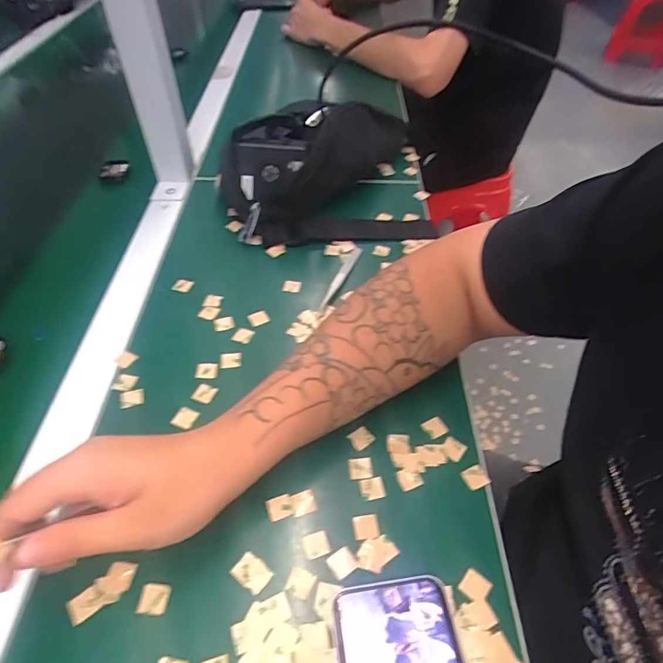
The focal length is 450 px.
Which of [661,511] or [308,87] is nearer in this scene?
[661,511]

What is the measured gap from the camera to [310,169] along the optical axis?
0.489 m

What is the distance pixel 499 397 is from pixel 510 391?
4.2cm

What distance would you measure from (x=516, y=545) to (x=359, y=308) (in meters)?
0.218

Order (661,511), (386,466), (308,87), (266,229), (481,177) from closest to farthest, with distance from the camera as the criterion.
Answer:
(661,511) < (386,466) < (266,229) < (308,87) < (481,177)

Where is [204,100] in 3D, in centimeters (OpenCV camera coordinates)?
(-23.3, -42.5, 83.0)

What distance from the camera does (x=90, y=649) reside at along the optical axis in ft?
0.860

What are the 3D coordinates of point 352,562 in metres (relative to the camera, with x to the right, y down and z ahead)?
(0.013, 0.149, 0.292)

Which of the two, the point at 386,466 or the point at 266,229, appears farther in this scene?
the point at 266,229

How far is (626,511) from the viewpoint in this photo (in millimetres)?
249

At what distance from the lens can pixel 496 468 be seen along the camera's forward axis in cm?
54.8

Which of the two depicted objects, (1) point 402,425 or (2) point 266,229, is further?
(2) point 266,229

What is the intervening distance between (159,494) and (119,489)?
2.1cm

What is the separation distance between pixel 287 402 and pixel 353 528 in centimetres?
9.7

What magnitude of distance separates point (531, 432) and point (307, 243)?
37.52 inches

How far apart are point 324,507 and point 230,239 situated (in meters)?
0.321

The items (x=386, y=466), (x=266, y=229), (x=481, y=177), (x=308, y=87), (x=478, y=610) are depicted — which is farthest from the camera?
(x=481, y=177)

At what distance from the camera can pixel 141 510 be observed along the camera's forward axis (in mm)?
243

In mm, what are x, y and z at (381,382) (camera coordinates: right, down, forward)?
(37, 37, 330)

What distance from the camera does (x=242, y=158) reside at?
0.484 metres

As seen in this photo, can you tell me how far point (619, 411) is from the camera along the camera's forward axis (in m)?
0.261

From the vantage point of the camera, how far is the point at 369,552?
11.64 inches

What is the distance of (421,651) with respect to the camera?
0.255 meters
